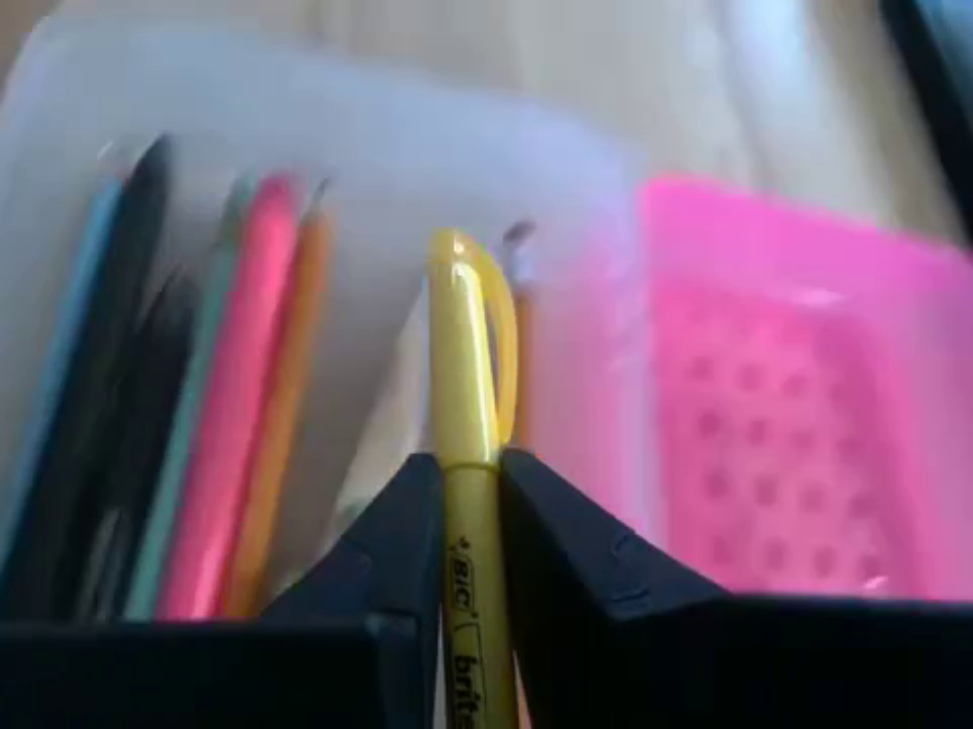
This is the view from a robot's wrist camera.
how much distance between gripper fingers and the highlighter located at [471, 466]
Around 1.1 cm, I'd say.

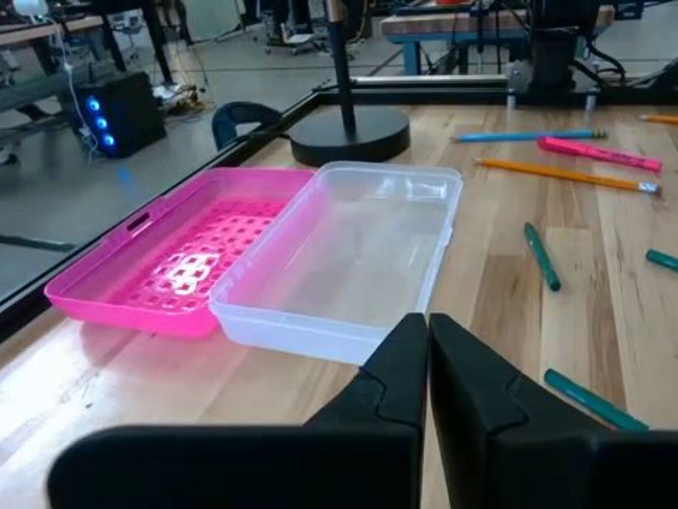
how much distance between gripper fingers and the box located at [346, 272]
Around 24.7 cm, I'd say.

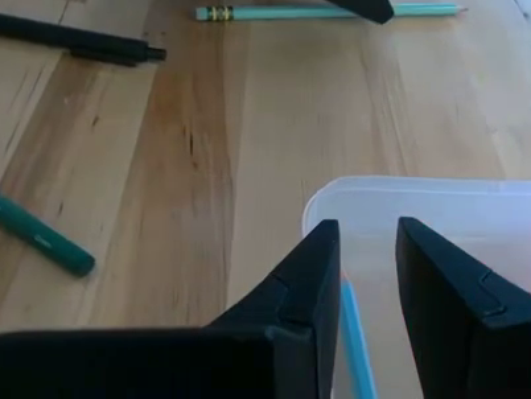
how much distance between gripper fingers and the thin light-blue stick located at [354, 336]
Around 5.7 cm, I'd say.

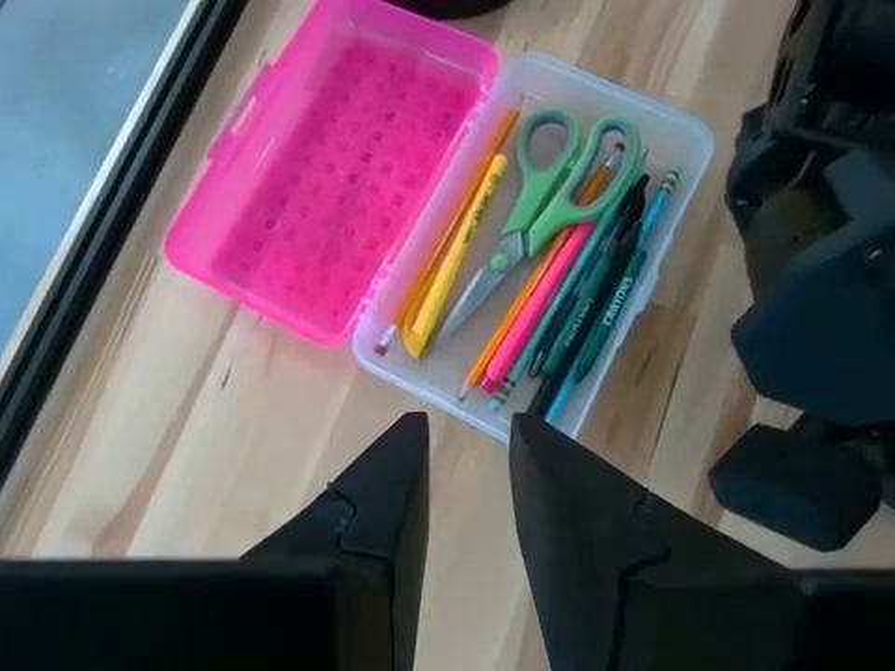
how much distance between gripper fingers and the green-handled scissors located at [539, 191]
Around 28.4 cm, I'd say.

